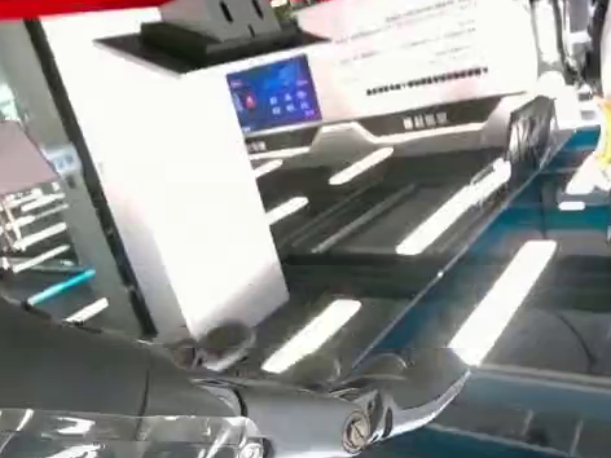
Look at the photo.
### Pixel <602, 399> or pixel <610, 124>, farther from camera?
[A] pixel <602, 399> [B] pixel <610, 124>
[A]

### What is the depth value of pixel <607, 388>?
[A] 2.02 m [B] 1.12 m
[A]

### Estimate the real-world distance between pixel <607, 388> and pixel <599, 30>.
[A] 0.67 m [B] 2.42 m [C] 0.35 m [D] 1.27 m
[D]

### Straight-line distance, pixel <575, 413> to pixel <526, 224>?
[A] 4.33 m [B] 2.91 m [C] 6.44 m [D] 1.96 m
[D]

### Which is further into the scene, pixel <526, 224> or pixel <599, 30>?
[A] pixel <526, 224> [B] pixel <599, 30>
[A]

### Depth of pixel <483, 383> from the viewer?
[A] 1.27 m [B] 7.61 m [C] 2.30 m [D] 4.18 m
[C]

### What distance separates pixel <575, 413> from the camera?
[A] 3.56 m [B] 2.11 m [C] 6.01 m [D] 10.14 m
[B]

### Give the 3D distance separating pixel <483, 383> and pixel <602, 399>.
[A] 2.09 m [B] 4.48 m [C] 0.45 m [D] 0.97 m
[C]

